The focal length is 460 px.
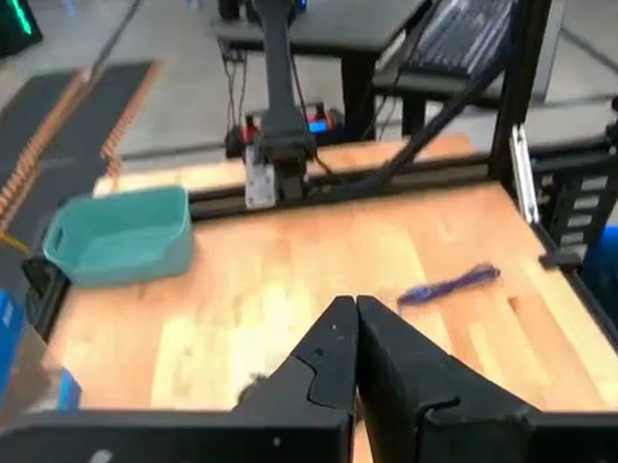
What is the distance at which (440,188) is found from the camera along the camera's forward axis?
0.791 m

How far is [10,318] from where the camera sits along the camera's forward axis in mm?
444

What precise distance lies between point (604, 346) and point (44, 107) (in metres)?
3.587

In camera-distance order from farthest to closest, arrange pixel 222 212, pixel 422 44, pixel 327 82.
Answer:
pixel 327 82 → pixel 422 44 → pixel 222 212

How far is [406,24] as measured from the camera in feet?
3.442

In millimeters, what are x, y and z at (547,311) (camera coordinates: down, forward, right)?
(103, 582, 309)

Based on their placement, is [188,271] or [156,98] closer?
[188,271]

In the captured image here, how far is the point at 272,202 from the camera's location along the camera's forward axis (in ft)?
2.565

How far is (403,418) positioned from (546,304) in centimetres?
60.4

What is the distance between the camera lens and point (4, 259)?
2.062 metres

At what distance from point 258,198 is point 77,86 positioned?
10.682 feet

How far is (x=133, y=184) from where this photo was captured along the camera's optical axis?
2.921 feet

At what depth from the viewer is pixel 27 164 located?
266.1 cm

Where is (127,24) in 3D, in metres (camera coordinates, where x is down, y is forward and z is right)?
(-1.960, 4.384, -1.713)

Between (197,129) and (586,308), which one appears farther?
(197,129)

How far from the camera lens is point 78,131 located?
2.883 m

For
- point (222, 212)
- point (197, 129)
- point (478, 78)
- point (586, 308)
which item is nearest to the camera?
point (586, 308)

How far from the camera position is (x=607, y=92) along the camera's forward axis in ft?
8.804

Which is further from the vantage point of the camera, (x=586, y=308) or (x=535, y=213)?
(x=535, y=213)

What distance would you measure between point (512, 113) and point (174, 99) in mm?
2770

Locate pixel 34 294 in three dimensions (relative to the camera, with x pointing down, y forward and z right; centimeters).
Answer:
(9.9, 72.0, -43.2)

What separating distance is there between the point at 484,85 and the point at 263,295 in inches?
17.63

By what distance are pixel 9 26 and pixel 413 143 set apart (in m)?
4.578
